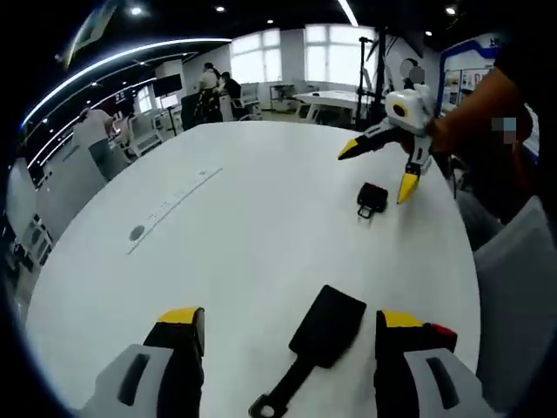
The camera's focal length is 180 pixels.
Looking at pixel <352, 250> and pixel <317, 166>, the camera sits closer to pixel <352, 250>.
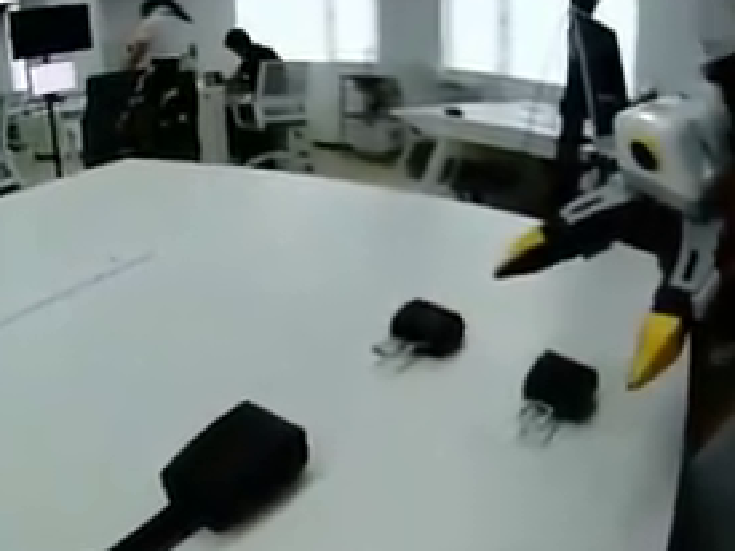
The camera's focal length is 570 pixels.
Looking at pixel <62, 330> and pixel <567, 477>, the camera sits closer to pixel <567, 477>.
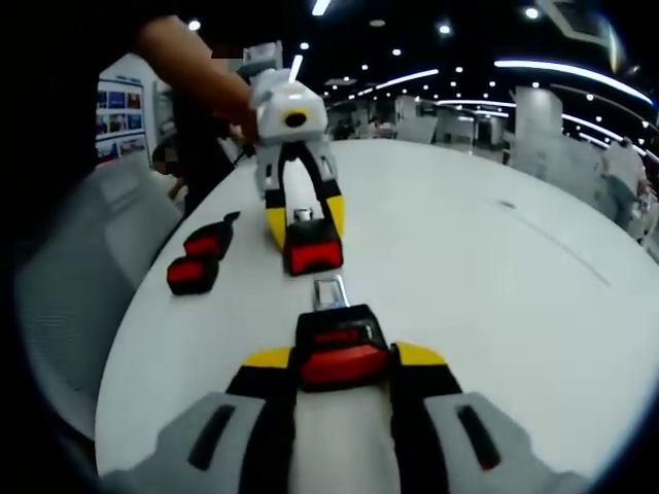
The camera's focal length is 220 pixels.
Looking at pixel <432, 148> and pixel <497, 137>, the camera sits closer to pixel <432, 148>.
